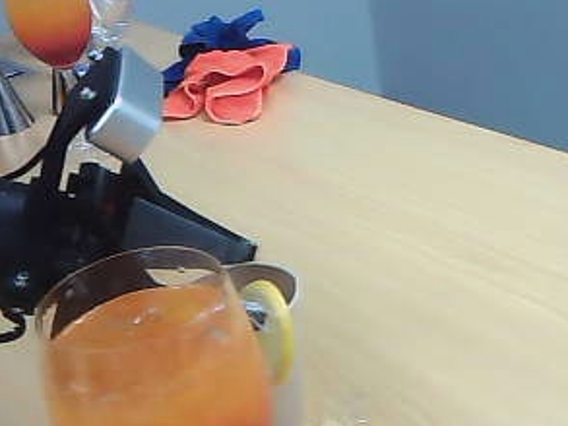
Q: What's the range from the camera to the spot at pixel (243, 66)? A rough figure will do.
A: 103cm
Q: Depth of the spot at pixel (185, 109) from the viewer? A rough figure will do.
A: 104cm
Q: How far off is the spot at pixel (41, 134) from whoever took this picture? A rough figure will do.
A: 104cm
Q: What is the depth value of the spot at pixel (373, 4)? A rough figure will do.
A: 251cm
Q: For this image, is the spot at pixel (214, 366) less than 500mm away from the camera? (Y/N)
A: Y
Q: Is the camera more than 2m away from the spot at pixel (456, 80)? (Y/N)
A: Y
